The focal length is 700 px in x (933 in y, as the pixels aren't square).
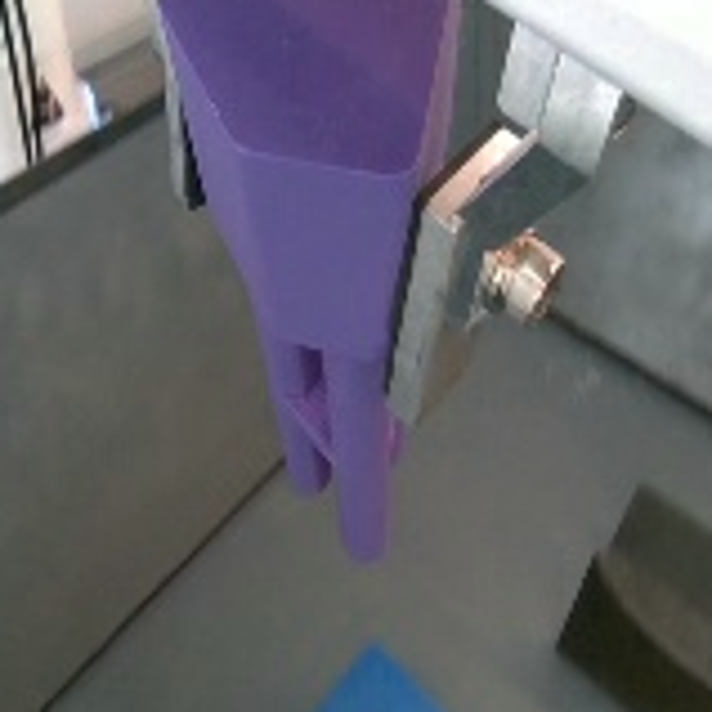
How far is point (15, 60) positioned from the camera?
0.523m

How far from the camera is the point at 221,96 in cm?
11.8

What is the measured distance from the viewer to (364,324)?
0.436ft

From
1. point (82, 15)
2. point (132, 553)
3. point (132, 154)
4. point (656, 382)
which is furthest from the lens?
point (82, 15)

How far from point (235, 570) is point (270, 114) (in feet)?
1.280

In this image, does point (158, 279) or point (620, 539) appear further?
point (620, 539)

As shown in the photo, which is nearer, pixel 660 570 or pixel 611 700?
pixel 611 700

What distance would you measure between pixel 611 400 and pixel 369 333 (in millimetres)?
514

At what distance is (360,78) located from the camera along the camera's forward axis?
12.1cm

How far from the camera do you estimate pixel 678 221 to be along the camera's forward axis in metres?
0.622

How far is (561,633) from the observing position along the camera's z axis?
472 mm

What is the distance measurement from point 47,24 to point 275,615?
39.7 centimetres

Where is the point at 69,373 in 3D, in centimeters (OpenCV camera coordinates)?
(-18.2, 0.8, 42.8)

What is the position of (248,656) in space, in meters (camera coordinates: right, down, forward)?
(-0.069, 0.145, 0.439)

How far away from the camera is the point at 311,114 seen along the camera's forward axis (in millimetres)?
117

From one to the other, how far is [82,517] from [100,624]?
5.3 centimetres

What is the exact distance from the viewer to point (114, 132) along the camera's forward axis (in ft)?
1.600

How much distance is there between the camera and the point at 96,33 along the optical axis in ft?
3.274

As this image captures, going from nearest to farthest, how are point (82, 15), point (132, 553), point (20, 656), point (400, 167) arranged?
point (400, 167) < point (20, 656) < point (132, 553) < point (82, 15)

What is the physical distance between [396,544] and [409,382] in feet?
1.235

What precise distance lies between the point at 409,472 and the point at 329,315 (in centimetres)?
41.4

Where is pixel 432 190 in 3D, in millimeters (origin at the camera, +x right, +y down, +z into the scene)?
(12, -20, 117)

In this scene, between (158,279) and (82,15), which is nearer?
(158,279)
